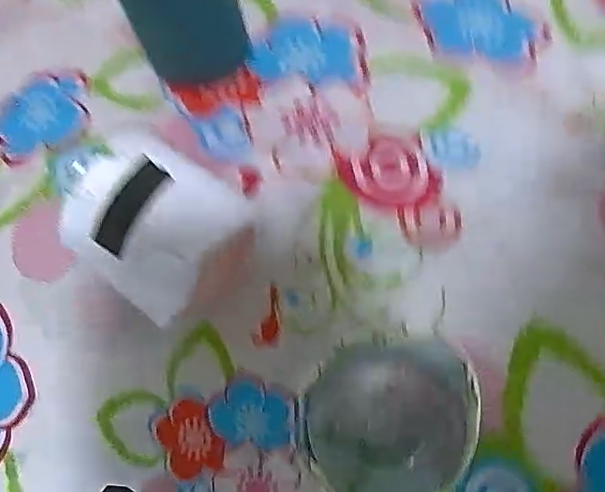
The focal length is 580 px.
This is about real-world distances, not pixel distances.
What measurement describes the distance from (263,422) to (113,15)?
30.9cm

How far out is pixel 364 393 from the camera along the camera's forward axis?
184mm

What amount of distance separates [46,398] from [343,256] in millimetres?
171

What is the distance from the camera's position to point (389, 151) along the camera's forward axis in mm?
303

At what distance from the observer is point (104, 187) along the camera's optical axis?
0.776 feet

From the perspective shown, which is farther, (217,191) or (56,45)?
(56,45)

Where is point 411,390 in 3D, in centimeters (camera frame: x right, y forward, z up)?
(3.6, 18.4, -4.7)

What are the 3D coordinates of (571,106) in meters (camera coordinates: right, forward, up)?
(0.153, 0.302, 0.086)

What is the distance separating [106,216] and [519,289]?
0.628 ft

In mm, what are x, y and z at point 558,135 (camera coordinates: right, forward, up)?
(140, 295, 66)

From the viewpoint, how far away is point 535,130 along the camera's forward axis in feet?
0.978

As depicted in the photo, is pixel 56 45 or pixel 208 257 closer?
pixel 208 257

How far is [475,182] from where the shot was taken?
0.948ft

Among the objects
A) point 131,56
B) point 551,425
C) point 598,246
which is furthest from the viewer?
point 131,56

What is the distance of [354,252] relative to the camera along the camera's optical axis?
11.07 inches

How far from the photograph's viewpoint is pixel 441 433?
0.179 metres

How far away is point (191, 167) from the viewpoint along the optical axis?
0.824 ft

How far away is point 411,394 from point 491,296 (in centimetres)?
9.9

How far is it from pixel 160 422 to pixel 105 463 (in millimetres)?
36

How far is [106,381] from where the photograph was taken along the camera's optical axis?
272mm

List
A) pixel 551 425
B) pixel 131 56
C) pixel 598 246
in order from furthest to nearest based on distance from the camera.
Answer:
pixel 131 56 > pixel 598 246 > pixel 551 425

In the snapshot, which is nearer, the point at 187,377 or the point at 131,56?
the point at 187,377
